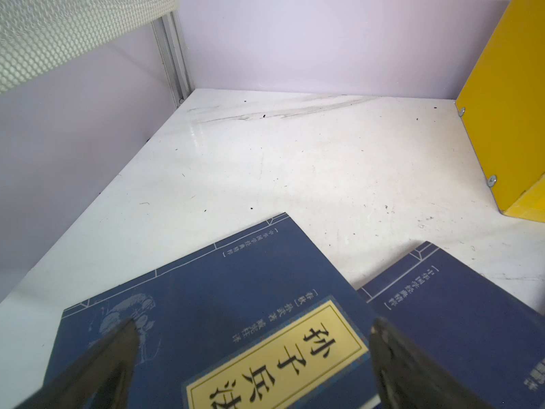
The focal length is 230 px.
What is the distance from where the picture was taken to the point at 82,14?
0.410 feet

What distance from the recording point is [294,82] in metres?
0.407

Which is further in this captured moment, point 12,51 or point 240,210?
point 240,210

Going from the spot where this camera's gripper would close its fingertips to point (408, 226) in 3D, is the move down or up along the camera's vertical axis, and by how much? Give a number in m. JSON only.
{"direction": "up", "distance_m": 0.032}

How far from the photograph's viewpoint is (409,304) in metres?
0.149

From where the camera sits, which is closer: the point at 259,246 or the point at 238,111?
the point at 259,246

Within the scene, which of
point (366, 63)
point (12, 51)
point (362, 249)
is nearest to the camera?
point (12, 51)

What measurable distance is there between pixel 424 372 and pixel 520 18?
13.26 inches

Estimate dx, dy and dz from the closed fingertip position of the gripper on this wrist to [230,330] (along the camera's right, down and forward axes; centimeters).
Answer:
(-1.7, 1.9, 3.9)

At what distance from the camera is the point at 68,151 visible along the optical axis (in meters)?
0.246

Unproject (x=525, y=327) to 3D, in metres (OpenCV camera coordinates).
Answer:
(0.132, 0.060, 0.132)

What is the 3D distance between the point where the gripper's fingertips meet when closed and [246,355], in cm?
4.0

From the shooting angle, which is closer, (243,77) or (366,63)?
(366,63)

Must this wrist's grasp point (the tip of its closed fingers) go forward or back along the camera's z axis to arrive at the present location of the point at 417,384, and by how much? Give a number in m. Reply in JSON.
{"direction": "back", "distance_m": 0.019}

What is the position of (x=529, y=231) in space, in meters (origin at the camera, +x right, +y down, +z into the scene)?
(0.207, 0.020, 0.202)

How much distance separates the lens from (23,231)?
8.44 inches

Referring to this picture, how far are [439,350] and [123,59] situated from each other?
0.438 metres

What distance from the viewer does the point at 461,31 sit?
1.069 ft

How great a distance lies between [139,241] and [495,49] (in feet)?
1.373

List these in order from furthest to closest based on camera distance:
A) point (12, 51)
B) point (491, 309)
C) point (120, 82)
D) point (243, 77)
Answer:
1. point (243, 77)
2. point (120, 82)
3. point (491, 309)
4. point (12, 51)

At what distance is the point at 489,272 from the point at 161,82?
1.578ft

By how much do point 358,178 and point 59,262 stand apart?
0.291m

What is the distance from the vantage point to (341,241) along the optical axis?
19.7cm

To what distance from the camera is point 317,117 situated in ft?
1.090

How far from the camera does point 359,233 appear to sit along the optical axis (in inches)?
7.97

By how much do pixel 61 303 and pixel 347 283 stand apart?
0.210 meters

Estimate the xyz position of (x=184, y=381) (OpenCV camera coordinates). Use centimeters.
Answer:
(-4.6, 8.6, 11.7)
